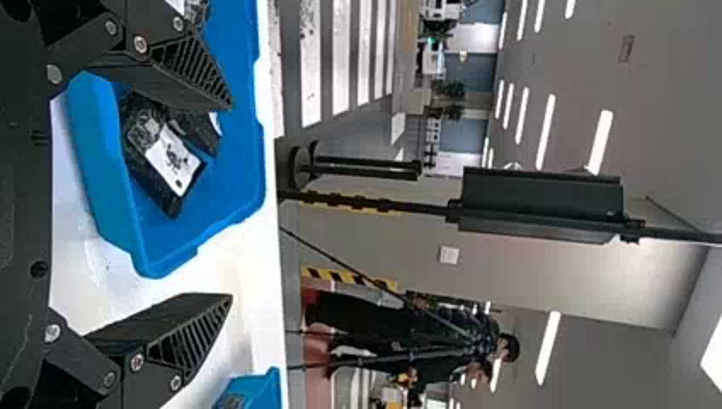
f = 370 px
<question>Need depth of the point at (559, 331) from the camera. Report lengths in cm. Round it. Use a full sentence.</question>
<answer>The camera sees the point at (559, 331) at a depth of 434 cm.</answer>
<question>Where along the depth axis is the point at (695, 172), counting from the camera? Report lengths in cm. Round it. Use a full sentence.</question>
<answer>The estimated depth of the point at (695, 172) from the camera is 246 cm.</answer>
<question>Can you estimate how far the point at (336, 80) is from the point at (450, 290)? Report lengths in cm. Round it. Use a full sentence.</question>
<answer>The segment joining the point at (450, 290) and the point at (336, 80) has a length of 211 cm.</answer>
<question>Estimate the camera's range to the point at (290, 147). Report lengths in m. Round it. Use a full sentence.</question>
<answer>Along the camera's viewing axis, the point at (290, 147) is 2.63 m out.</answer>
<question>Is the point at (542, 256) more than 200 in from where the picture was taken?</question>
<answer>no</answer>
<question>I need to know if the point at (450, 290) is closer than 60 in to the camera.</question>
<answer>no</answer>
